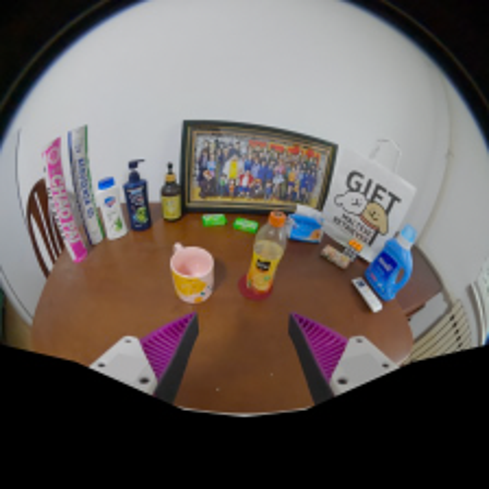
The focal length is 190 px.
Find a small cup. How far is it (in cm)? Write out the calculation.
Location: (193, 267)
Edges: (192, 247), (192, 302)
Apparent size = 302 − 247 = 55 px
Actual size ≈ 12.5 cm
Distance from the camera = focal length × actual size ÷ apparent size = 190 × 12.5 ÷ 55 = 43.2 cm
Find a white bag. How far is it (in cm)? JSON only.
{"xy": [367, 201], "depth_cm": 56.6}
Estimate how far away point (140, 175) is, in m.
0.68
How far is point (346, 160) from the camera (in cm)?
57.3
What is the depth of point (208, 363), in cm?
31.3
